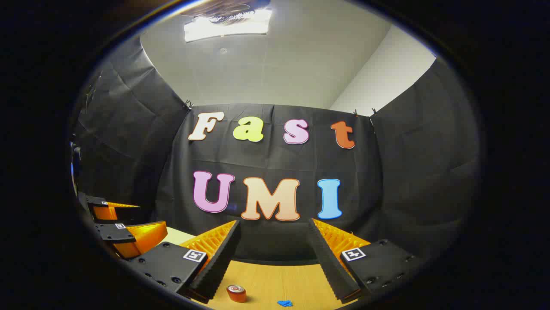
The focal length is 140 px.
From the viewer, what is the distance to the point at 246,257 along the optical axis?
2.295 ft

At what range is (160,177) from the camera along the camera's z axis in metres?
0.805

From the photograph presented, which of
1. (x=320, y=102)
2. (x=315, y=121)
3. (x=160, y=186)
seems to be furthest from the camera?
(x=320, y=102)

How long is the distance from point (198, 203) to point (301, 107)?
121.2 centimetres

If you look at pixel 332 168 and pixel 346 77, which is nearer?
pixel 332 168

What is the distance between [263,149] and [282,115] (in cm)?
41.7

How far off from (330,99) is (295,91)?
2.557ft

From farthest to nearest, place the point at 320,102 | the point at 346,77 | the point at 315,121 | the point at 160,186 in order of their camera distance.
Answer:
the point at 320,102, the point at 346,77, the point at 315,121, the point at 160,186

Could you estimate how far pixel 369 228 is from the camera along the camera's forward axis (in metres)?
0.777

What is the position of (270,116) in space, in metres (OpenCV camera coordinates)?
(-0.008, -0.490, 1.098)

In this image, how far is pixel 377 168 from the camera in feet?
3.011

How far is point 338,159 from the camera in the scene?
94.4 cm

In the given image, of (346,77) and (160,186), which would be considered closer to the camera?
(160,186)

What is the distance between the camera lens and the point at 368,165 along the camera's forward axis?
92.8 cm

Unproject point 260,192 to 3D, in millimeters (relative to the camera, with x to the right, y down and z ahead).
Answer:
(-70, 160, 839)

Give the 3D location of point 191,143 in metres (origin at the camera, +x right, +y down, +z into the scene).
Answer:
(-0.628, -0.226, 0.969)

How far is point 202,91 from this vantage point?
2.242m

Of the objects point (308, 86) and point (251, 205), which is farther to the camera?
point (308, 86)

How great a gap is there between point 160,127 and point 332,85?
2.910 metres

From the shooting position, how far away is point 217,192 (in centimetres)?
83.2

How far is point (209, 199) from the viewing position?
813mm

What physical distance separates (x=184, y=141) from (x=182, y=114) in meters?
0.350

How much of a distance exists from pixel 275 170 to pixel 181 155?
0.722 meters
